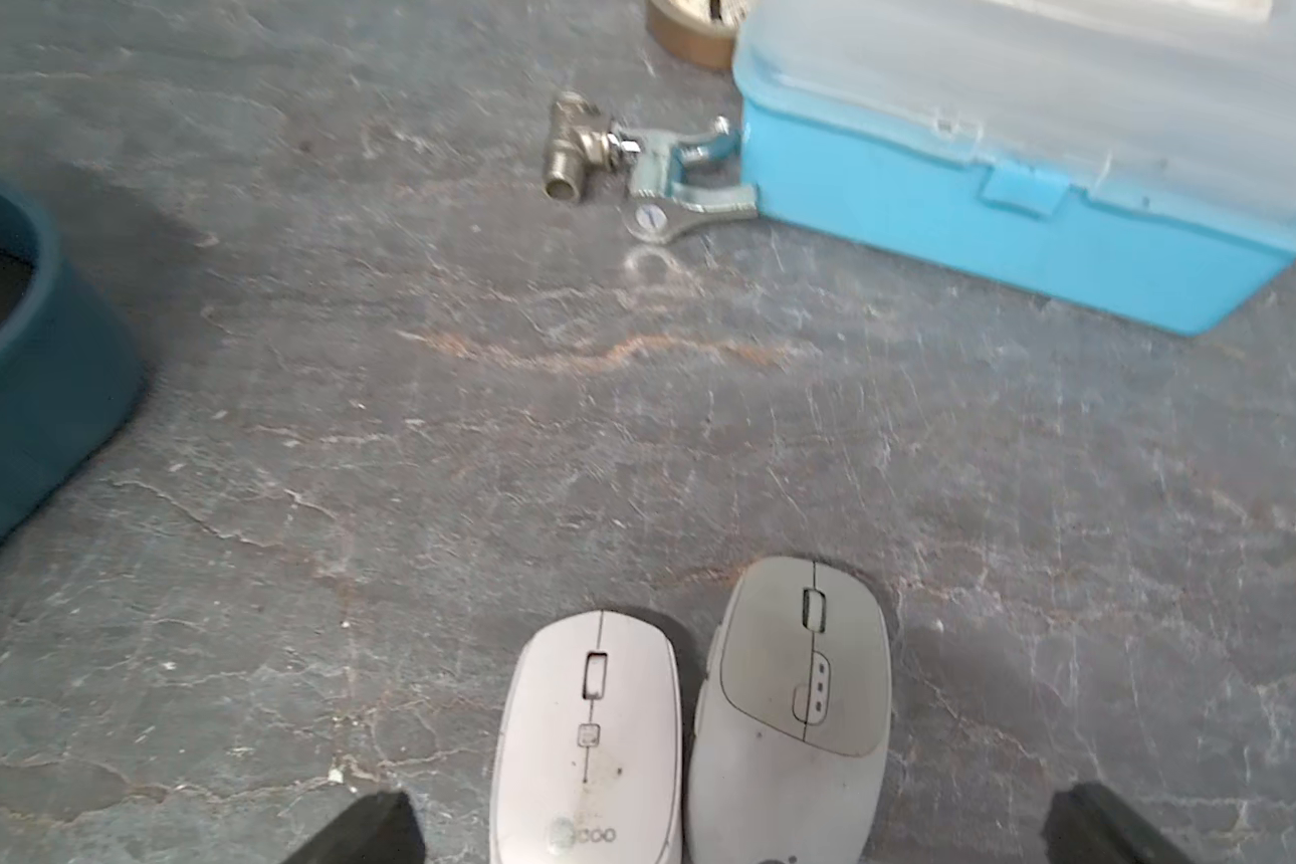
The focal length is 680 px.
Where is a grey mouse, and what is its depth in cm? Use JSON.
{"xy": [789, 742], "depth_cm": 20.7}
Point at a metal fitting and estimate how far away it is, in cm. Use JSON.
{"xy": [587, 149], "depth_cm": 34.8}
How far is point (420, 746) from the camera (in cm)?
23.4
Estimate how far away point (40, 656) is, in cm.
23.5
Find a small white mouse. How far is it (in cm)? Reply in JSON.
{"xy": [587, 796], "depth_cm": 20.4}
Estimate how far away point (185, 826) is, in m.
0.217
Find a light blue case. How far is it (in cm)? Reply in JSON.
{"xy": [1014, 202], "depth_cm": 30.5}
